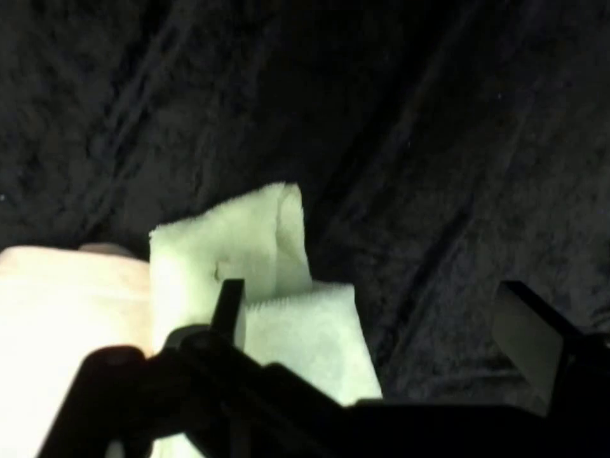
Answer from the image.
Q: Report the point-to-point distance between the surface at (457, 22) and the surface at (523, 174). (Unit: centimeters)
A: 10.3 centimeters
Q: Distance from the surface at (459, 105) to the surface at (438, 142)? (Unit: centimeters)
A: 2.3 centimeters
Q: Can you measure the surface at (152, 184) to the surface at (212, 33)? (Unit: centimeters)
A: 8.9 centimeters
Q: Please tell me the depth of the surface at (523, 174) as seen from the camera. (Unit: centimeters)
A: 29.7 centimeters
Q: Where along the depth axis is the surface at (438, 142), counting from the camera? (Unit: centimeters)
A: 28.0 centimeters
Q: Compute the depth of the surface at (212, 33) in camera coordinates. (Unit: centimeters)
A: 23.9 centimeters
